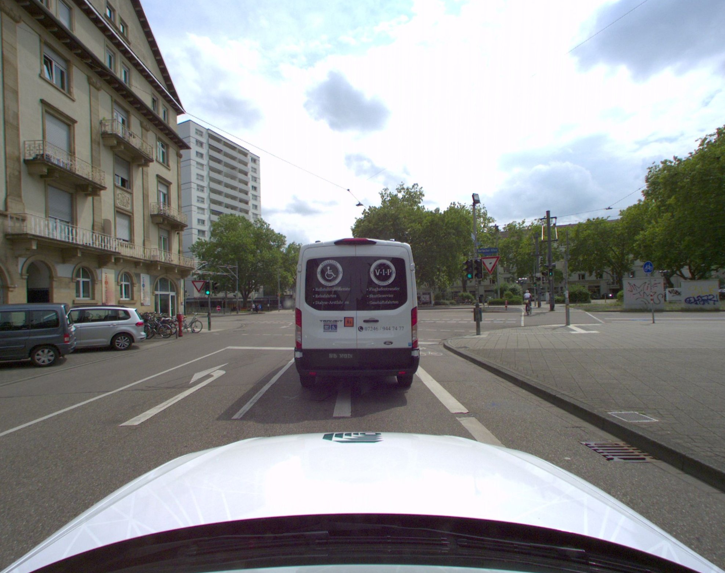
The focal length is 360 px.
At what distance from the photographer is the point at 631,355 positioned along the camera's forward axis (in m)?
7.94

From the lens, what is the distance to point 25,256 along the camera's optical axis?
15394 millimetres

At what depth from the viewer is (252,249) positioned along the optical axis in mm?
74522

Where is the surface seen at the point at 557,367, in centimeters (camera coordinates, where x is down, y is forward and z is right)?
(156, 704, 376)

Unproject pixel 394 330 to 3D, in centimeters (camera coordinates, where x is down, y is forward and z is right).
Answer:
(66, 542, 46)

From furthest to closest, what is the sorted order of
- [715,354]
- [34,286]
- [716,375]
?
[34,286] → [715,354] → [716,375]

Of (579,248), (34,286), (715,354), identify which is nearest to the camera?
(715,354)

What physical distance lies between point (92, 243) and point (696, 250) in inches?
2316

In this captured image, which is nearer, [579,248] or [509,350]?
[509,350]

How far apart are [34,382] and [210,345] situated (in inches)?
244

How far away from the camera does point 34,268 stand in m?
16.8

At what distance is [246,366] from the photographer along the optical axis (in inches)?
341

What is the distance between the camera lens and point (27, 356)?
9392mm

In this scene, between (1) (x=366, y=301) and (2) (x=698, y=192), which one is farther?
(2) (x=698, y=192)

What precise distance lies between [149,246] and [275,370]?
22641mm

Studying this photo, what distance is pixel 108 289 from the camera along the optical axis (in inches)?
816

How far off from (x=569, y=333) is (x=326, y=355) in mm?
11321

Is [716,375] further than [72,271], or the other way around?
[72,271]

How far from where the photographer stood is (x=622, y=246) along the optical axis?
70704mm

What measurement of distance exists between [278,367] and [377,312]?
3848mm

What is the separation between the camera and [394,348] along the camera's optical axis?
212 inches

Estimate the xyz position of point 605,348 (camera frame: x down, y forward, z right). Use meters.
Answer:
(1.51, 8.96, 5.90)

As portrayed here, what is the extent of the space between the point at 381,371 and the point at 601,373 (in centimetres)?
405
